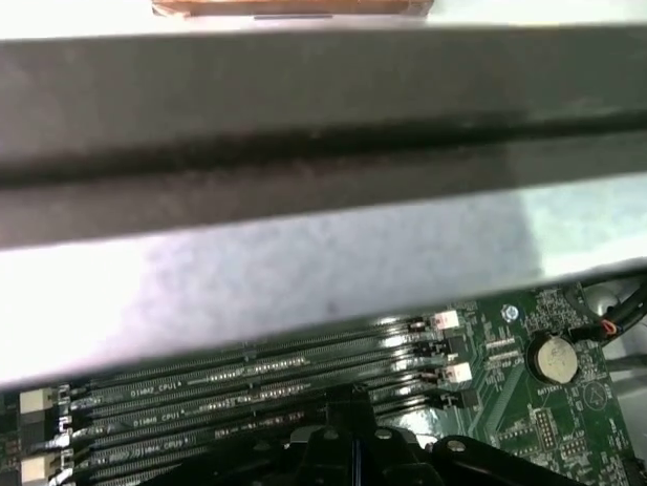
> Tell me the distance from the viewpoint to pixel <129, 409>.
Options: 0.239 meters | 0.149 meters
0.149 meters
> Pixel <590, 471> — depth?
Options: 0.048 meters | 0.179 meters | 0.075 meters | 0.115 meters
0.179 meters
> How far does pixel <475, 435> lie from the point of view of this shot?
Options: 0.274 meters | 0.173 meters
0.173 meters
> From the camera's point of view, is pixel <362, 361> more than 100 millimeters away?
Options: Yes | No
Yes
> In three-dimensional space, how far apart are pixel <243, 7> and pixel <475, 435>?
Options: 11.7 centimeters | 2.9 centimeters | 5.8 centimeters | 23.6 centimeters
23.6 centimeters
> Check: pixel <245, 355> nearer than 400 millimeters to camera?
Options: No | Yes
Yes
